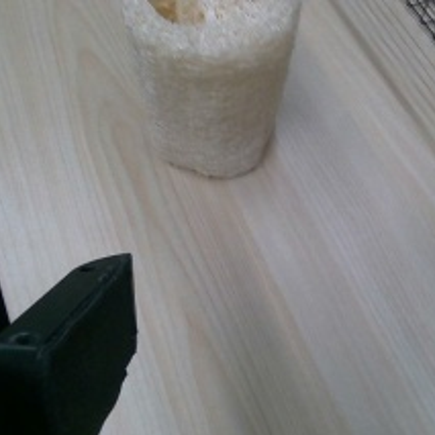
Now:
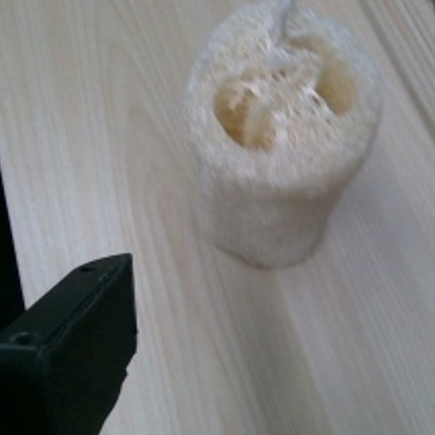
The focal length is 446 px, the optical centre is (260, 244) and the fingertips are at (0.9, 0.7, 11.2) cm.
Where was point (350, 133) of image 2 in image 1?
[272, 9]
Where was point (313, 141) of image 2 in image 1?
[238, 16]
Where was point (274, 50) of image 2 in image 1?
out of view
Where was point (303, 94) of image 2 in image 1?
out of view
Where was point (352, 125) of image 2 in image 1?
[273, 3]
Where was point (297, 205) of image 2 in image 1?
[231, 83]
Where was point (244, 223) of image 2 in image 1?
[189, 120]
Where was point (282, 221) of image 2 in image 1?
[223, 111]
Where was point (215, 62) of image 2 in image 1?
out of view
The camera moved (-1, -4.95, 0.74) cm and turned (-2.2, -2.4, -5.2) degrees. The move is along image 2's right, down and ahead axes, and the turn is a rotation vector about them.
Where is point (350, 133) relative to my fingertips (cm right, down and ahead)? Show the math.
In image 1: (272, 9)
Lens distortion: small
Without the rotation = (272, 9) rotated by (2.2, 2.4, 5.2) degrees = (314, -11)
Parallax in y = -11 - 133 = -144 px
Pixels from centre = -11 - 244 = -255 px
Depth = (focal length · move down - pixels from centre · move ahead) / parallax = (446 · (-4.95) - (-255) · 0.74) / (-144) = (-2207.7 - (-188.7)) / (-144) = -2019 / (-144) = 14.0 cm
Right of the camera = (x - centre x) · depth / focal length = (350 - 260) · 14.0 / 446 = 2.8 cm
Down from the camera = (y - centre y) · depth / focal length = (133 - 244) · 14.0 / 446 = -3.5 cm
Offset = (right, down, depth) - fingertips = (2.8, -3.5, 14.0) - (0.9, 0.7, 11.2) = (1.9, -4.2, 2.8) cm
Is that point where the fingertips would close? no
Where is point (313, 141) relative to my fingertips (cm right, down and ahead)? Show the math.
In image 1: (238, 16)
Lens distortion: small
Without the rotation = (238, 16) rotated by (2.2, 2.4, 5.2) degrees = (278, -6)
Parallax in y = -6 - 141 = -147 px
Pixels from centre = -6 - 244 = -250 px
Depth = (focal length · move down - pixels from centre · move ahead) / parallax = (446 · (-4.95) - (-250) · 0.74) / (-147) = (-2207.7 - (-185)) / (-147) = -2022.7 / (-147) = 13.8 cm
Right of the camera = (x - centre x) · depth / focal length = (313 - 260) · 13.8 / 446 = 1.6 cm
Down from the camera = (y - centre y) · depth / focal length = (141 - 244) · 13.8 / 446 = -3.2 cm
Offset = (right, down, depth) - fingertips = (1.6, -3.2, 13.8) - (0.9, 0.7, 11.2) = (0.7, -3.9, 2.6) cm
Is that point where the fingertips would close? no
